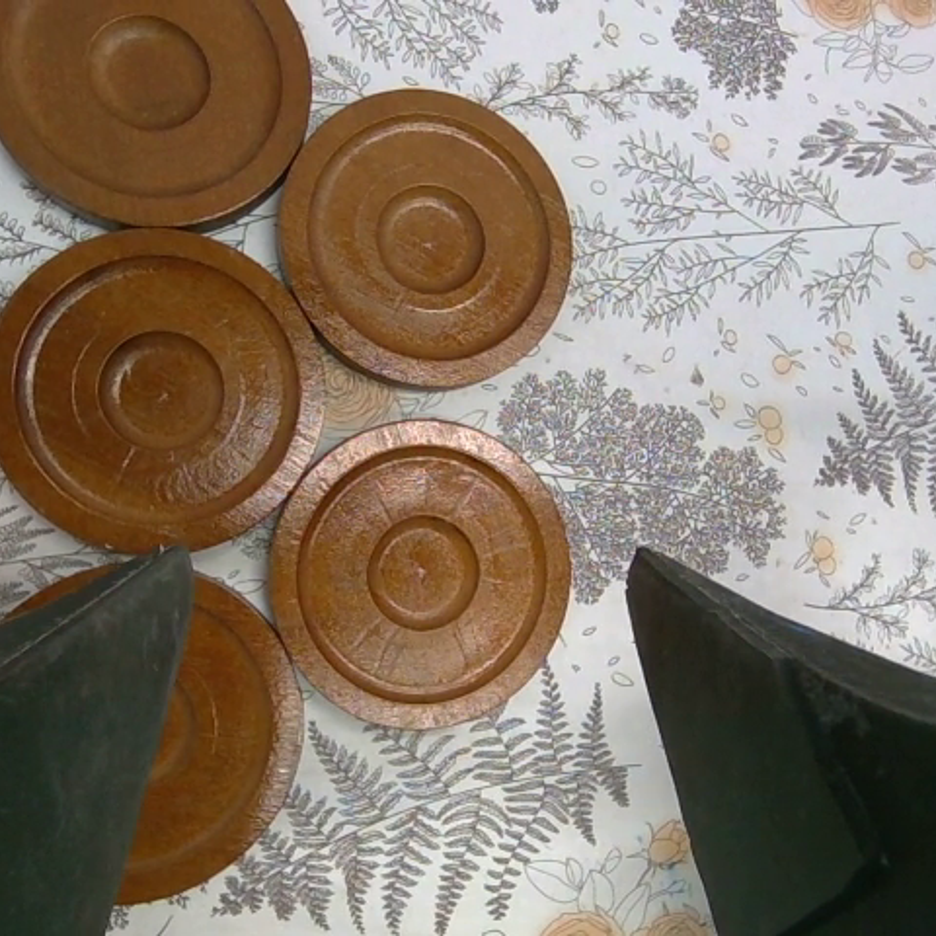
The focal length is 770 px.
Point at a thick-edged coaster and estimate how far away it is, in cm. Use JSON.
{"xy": [426, 233], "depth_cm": 28.0}
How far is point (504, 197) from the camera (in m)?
0.285
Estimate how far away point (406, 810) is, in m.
0.275
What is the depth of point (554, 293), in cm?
28.6
